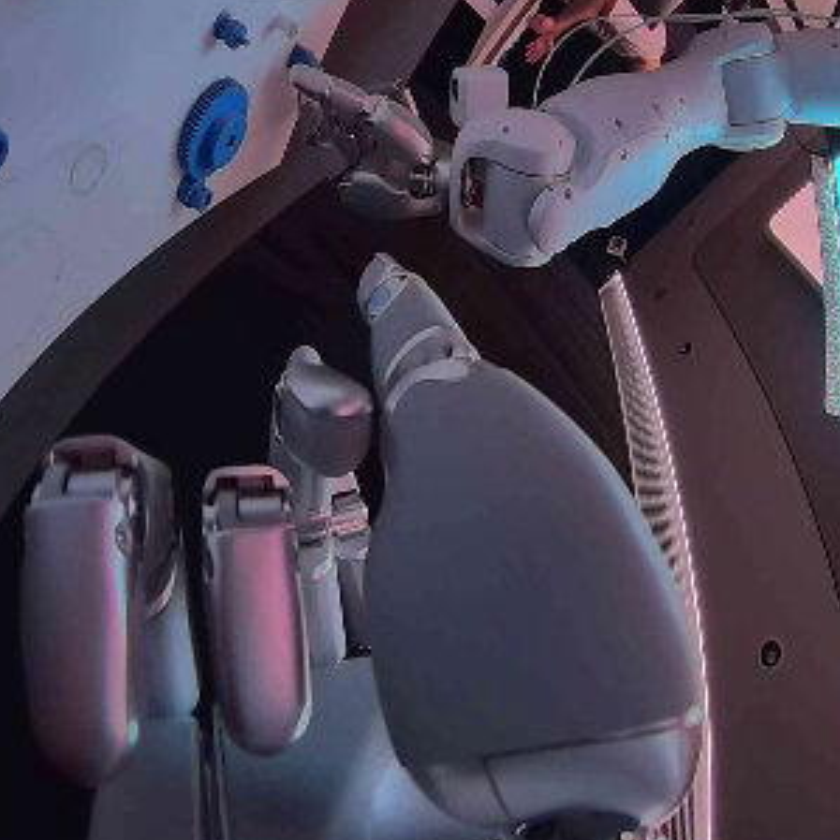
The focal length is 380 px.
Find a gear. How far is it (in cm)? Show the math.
Position in the image: (212, 127)
Edge pixels: (190, 177), (238, 81)
Size in pixels = √((238 − 190)² + (177 − 81)²) = 107 px
Actual size ≈ 6.1 cm
Distance from the camera = focal length × actual size ÷ size in pixels = 380 × 6.1 ÷ 107 = 21.7 cm
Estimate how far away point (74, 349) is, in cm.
21.8
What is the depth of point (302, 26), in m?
0.226
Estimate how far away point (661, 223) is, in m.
2.286
